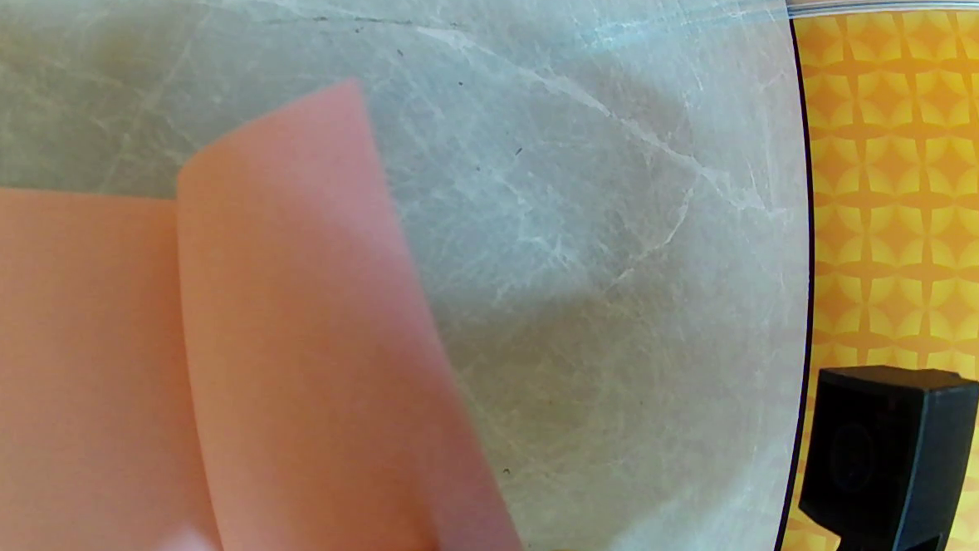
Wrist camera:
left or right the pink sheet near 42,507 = left
